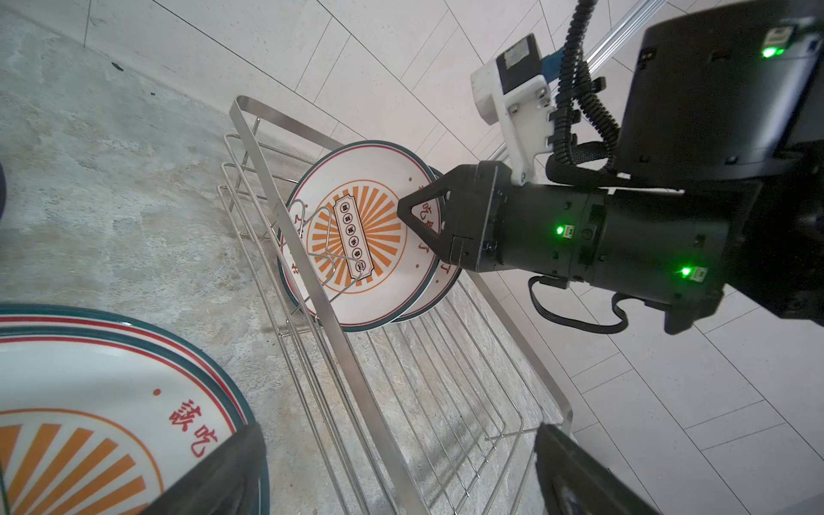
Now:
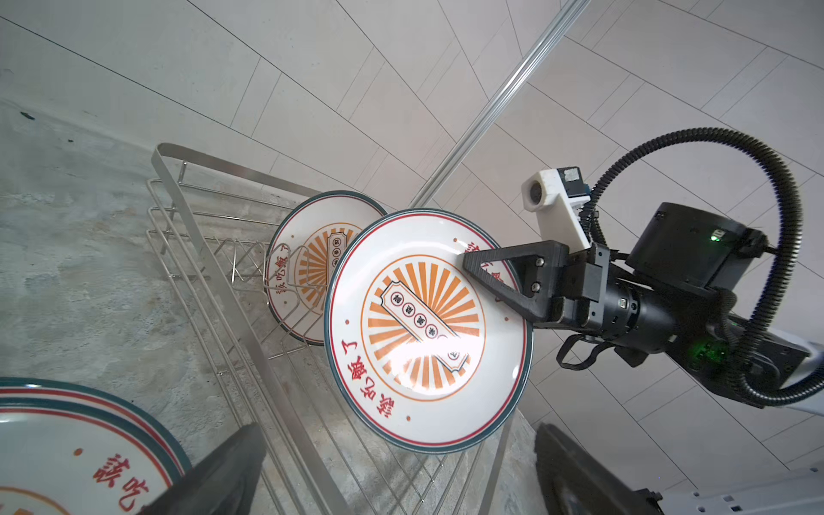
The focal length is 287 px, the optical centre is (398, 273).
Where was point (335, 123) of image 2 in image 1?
[397, 93]
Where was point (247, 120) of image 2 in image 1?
[312, 84]
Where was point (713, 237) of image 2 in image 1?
moved
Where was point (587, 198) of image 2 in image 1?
moved
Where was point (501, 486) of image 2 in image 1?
hidden
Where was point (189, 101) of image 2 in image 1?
[259, 61]
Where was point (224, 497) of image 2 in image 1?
on the gripper
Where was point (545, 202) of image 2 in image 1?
moved
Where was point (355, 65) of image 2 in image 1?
[426, 29]
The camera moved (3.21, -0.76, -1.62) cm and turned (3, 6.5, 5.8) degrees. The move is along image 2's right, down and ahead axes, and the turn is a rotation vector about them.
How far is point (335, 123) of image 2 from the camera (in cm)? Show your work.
Match in image 1: (397, 93)
Lens distortion: small, but non-square pixels can throw off triangulation
Estimated depth ≈ 60.5 cm
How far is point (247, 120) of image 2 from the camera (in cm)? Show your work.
Match in image 1: (312, 84)
Lens distortion: small, but non-square pixels can throw off triangulation
Estimated depth ≈ 50.6 cm
